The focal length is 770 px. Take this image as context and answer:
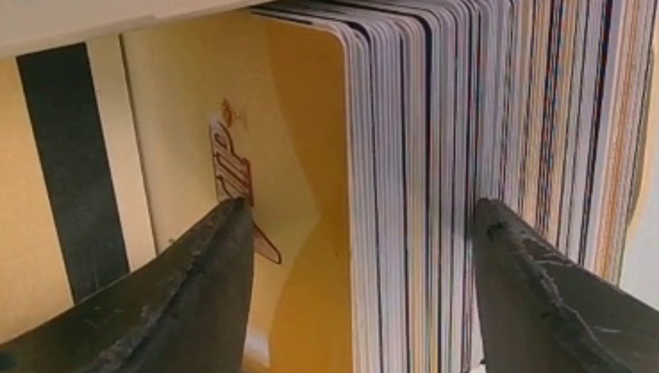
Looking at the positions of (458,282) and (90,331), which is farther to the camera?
(458,282)

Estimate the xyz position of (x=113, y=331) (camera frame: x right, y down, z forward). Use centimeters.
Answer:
(-2.3, 1.6, 8.7)

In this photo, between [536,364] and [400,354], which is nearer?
[536,364]

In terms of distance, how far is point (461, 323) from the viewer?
0.533 ft

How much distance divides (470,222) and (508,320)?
4.5 centimetres

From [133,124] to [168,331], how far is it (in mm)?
82

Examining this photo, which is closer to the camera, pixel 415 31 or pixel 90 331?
pixel 90 331

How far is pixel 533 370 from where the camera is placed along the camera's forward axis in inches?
3.65

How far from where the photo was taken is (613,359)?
0.07 meters

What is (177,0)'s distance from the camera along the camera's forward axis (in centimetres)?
12.4

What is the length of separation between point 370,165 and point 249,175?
0.03 metres

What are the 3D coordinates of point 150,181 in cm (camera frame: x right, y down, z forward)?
(-3.8, -0.1, 16.9)

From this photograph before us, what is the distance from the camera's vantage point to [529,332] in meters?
0.09

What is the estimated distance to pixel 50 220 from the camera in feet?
0.53

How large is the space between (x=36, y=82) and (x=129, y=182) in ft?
0.10

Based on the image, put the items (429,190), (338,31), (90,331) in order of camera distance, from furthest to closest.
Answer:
(429,190) → (338,31) → (90,331)

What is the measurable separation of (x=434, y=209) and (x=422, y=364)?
0.04 metres

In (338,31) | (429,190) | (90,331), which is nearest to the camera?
(90,331)

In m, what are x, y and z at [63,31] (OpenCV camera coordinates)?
(-0.040, -0.023, 0.115)

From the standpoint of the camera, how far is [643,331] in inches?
3.27

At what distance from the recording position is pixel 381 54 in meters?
0.13

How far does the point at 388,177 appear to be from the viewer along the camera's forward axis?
13.8cm

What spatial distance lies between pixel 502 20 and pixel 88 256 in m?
0.10
